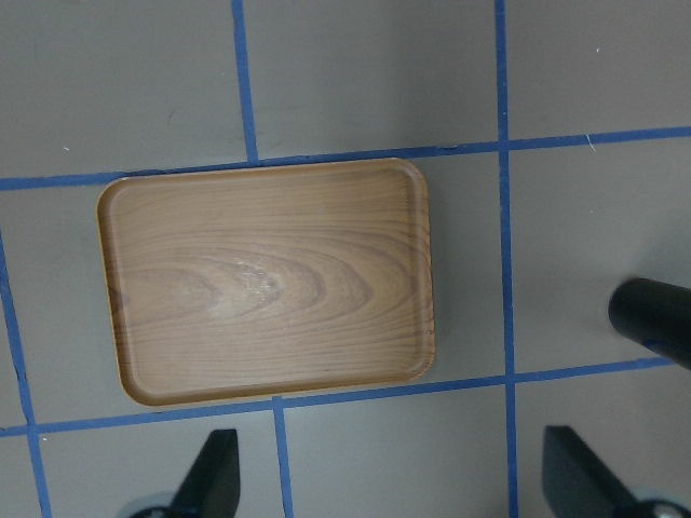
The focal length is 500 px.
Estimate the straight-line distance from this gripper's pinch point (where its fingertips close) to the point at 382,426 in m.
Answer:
0.378

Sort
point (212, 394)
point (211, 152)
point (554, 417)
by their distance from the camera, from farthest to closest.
point (554, 417) > point (212, 394) > point (211, 152)

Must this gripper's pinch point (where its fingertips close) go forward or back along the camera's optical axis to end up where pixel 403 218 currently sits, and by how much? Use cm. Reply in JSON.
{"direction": "forward", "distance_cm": 32.7}

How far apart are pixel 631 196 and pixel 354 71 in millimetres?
304

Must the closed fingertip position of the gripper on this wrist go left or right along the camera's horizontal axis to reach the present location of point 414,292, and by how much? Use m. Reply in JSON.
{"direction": "right", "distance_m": 0.053}

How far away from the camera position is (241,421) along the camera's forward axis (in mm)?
507

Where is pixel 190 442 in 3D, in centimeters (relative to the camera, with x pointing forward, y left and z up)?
(50.6, 16.0, -18.4)

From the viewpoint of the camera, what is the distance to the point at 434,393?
519 mm

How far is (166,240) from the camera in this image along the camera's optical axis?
0.474 meters

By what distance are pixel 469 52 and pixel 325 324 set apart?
0.295 m

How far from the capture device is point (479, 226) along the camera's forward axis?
1.634 ft

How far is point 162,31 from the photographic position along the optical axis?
45.0cm

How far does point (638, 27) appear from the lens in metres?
0.482

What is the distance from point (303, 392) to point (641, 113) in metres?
0.437

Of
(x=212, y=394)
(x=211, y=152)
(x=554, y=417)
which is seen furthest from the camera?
(x=554, y=417)

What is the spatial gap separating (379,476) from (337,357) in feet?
0.456

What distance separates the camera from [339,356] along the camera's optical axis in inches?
19.82

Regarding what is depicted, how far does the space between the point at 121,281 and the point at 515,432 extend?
42.9cm

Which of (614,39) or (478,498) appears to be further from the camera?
(478,498)

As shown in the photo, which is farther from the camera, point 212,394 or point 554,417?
point 554,417

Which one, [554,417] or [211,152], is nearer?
[211,152]

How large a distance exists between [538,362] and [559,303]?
65mm

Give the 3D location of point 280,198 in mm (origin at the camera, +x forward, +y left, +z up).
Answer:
(477, 65, 60)

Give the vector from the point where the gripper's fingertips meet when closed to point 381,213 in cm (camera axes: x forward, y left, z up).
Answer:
(32.6, -2.0, 10.4)

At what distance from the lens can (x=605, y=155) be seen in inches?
19.61

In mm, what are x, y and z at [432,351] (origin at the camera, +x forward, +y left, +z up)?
(503, -84, -91)

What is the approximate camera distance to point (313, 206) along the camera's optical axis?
481 millimetres
